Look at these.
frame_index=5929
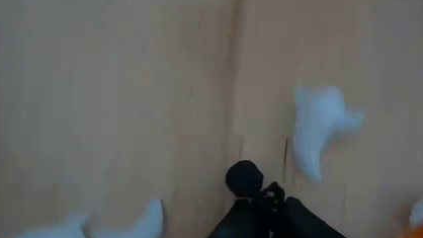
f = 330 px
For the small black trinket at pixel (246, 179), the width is 0.5 inches.
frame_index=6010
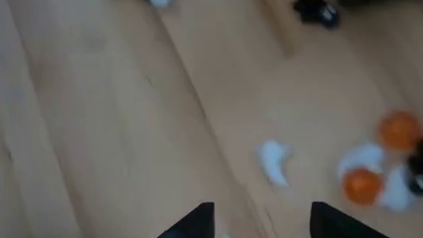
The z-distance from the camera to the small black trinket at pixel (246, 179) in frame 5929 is 4.2 inches.
